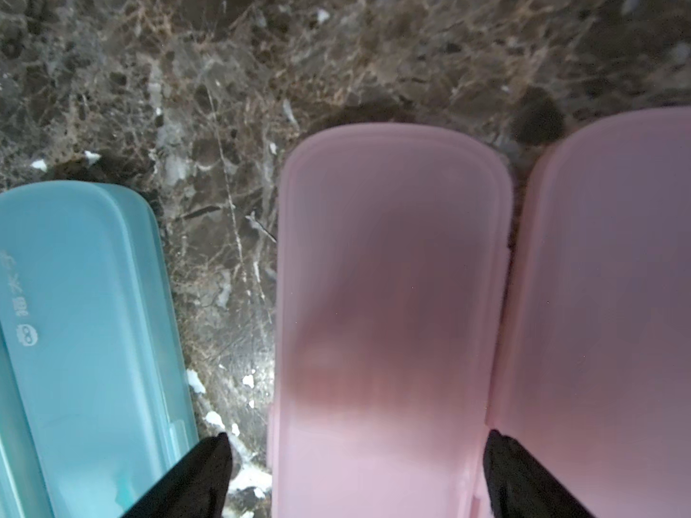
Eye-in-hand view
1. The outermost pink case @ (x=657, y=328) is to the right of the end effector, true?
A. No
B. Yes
B
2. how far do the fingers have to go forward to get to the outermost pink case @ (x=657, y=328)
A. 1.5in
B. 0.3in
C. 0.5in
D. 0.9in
D
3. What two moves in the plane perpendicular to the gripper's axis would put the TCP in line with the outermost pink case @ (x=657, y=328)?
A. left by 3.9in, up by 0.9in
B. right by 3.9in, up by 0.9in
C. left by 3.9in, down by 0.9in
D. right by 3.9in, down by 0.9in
B
